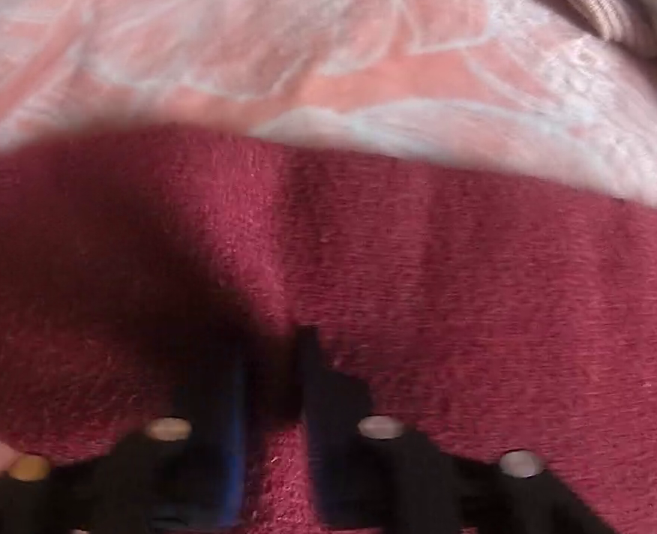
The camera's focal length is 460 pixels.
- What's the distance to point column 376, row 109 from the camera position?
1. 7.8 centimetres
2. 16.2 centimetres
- 2
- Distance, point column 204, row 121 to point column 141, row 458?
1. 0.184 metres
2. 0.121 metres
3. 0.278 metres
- 2
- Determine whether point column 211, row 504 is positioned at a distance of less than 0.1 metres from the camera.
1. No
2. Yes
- 2
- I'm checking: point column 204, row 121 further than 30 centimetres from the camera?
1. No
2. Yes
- 1
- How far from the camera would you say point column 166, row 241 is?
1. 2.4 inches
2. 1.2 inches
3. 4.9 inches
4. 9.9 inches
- 3
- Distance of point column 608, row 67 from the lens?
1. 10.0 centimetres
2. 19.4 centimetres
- 2
